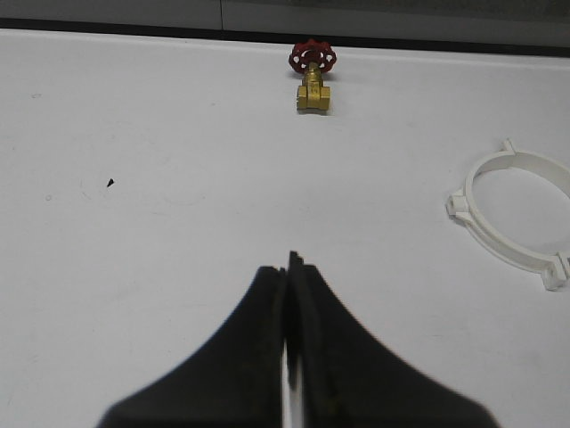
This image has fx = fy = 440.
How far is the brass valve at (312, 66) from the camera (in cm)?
47.9
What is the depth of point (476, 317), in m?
0.340
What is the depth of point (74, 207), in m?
0.379
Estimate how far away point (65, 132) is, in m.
0.431
